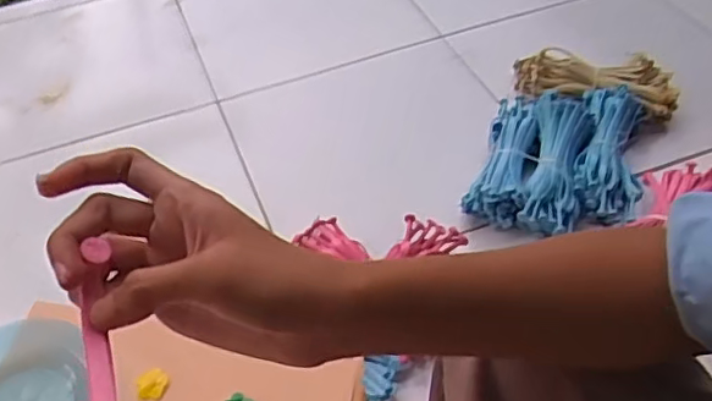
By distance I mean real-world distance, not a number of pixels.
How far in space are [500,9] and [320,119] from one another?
27.55 inches

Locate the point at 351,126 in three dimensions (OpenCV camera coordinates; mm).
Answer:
(-9, -122, 1160)

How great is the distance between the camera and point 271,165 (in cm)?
117.4

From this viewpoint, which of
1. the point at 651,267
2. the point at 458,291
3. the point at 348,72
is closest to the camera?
the point at 458,291

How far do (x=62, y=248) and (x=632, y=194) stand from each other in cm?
77.2

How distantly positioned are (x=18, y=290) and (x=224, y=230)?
71.5cm

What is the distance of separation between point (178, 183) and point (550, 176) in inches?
26.26

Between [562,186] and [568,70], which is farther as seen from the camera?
[568,70]

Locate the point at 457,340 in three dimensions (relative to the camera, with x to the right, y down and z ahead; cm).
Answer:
(4.5, 6.3, 31.9)

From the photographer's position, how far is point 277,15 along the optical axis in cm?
133.4

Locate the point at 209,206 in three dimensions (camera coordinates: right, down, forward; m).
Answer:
(-0.061, 0.002, 0.287)

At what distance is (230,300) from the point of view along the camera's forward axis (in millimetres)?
270

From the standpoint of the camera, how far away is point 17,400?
506 mm

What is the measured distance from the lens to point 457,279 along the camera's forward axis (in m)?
0.315

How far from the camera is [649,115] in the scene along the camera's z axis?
960mm

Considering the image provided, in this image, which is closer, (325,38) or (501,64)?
(501,64)

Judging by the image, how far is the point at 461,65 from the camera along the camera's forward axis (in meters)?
1.095

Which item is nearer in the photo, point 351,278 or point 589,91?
point 351,278

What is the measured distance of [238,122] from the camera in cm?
111.6

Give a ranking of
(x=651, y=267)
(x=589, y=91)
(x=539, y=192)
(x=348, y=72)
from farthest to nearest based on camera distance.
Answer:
(x=348, y=72) → (x=589, y=91) → (x=539, y=192) → (x=651, y=267)

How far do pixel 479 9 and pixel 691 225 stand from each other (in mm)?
1340

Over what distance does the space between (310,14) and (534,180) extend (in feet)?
2.179

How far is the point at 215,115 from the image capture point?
1.092 meters
